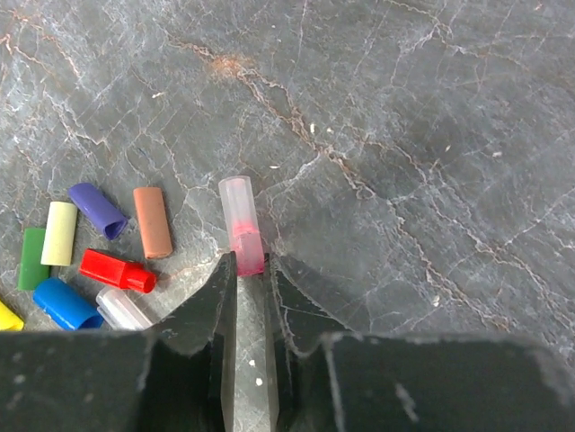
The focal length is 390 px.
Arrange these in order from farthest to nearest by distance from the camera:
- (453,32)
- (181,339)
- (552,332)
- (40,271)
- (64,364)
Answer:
(40,271) > (453,32) > (552,332) > (181,339) > (64,364)

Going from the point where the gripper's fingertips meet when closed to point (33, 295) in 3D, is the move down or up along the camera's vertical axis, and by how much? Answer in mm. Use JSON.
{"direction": "down", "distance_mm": 19}

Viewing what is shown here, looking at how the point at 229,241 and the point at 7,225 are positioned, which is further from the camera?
the point at 7,225

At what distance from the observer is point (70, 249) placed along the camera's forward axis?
17.8 cm

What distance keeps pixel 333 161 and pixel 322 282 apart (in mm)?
47

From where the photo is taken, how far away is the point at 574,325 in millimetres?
128

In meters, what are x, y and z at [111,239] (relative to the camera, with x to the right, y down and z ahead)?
(-0.083, 0.011, 0.176)

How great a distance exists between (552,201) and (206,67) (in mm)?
146

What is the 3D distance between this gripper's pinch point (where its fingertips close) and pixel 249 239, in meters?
0.009

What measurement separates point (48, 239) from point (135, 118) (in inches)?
2.78

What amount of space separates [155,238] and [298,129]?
0.246 ft

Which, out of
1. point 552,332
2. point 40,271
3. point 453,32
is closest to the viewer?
point 552,332

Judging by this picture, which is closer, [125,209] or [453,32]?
[453,32]

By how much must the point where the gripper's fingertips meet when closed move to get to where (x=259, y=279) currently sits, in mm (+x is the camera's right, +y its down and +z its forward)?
(2, 8, 7)

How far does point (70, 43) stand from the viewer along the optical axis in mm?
202

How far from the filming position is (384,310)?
5.59 inches

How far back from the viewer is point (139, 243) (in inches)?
6.79

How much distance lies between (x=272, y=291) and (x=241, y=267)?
48mm

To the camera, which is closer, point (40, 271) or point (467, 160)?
point (467, 160)

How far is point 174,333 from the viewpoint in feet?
0.240

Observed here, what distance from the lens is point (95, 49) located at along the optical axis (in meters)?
0.197

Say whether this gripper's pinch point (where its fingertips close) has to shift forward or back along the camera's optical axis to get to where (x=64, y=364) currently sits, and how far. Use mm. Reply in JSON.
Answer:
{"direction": "back", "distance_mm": 118}

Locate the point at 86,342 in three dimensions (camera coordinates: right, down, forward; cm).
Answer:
(-1.8, 1.1, 3.3)

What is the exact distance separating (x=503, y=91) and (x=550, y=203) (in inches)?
1.66

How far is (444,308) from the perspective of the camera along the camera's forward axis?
0.137 metres

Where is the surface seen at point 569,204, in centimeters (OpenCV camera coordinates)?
(9.1, -0.4, 13.3)

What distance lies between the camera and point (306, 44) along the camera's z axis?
0.165m
